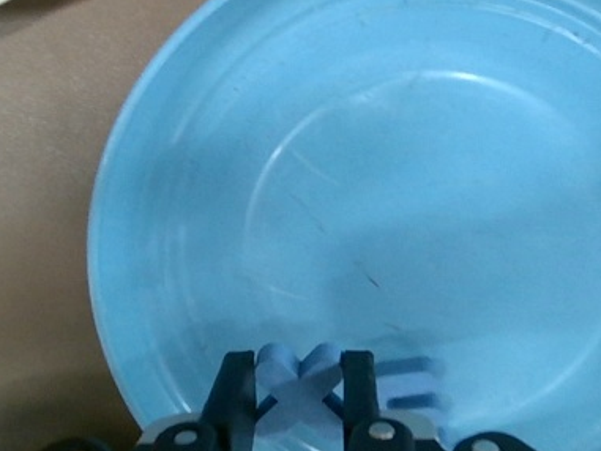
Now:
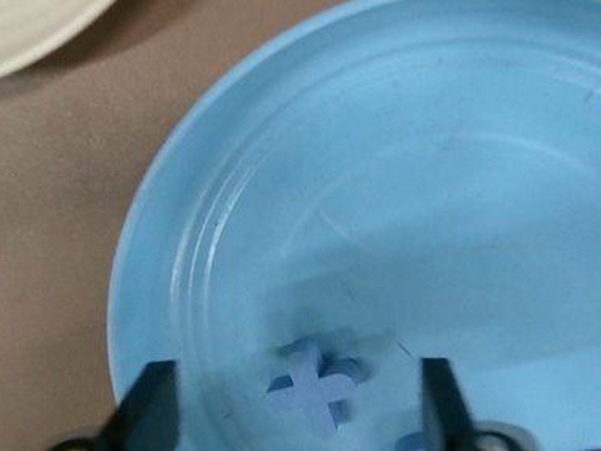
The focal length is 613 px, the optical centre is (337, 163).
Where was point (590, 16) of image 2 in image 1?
out of view
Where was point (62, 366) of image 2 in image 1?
[45, 303]
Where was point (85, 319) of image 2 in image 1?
[67, 256]
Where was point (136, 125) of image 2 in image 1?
[114, 66]
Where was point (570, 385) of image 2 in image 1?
[528, 314]
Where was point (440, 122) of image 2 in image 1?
[406, 61]
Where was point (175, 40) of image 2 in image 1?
out of view
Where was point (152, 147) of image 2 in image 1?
[130, 88]
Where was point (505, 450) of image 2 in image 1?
on the gripper
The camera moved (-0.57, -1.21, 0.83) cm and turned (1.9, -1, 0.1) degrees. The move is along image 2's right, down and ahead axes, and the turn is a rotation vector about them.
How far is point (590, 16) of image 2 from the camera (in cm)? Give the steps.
Same point in image 1: out of view, so can't triangulate
Depth by eye: about 14.4 cm
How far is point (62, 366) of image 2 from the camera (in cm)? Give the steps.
Same point in image 1: (45, 303)
Lens distortion: small
Corrected for the turn = (45, 303) rotated by (-1.9, 1, -0.1) degrees = (56, 324)
Parallax in y = 324 - 366 = -42 px
Pixels from centre = 324 - 163 = 161 px
Depth = (focal length * move down - pixels from centre * move ahead) / parallax = (613 * (-1.21) - 161 * 0.83) / (-42) = (-741.73 - 133.63) / (-42) = -875.36 / (-42) = 20.8 cm
